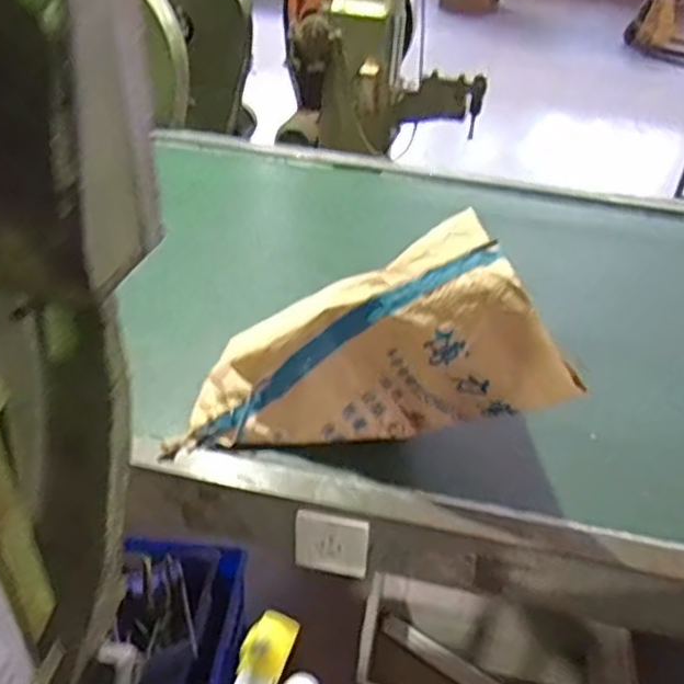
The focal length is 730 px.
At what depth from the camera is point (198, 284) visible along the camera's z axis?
1334 millimetres

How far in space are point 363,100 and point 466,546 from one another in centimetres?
197.2

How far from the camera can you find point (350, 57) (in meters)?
2.409

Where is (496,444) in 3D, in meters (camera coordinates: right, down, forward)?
(0.214, 0.143, 0.999)

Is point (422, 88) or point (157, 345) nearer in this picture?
point (157, 345)

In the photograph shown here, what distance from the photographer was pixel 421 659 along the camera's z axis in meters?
1.668

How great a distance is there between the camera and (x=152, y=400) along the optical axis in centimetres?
98.7

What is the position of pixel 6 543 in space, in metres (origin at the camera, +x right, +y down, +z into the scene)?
(-0.100, 0.060, 0.212)

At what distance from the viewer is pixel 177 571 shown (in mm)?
1398

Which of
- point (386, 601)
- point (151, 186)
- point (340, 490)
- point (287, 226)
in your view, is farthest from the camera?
point (386, 601)

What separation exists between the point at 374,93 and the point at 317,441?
1.807m

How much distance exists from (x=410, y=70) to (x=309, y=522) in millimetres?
2129

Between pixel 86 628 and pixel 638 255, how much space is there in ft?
5.185

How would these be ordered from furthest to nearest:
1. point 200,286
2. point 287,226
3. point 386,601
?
point 386,601 > point 287,226 > point 200,286

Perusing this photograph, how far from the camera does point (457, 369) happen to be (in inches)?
33.10

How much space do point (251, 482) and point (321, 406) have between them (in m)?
0.136

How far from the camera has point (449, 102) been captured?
2.634m

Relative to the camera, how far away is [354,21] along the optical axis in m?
2.292

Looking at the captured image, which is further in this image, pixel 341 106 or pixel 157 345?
pixel 341 106

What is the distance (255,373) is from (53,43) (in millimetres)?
751

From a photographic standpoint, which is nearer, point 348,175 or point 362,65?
point 348,175

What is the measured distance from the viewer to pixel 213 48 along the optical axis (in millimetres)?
2528

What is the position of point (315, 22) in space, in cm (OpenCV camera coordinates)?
(-8.3, -98.6, 239.2)
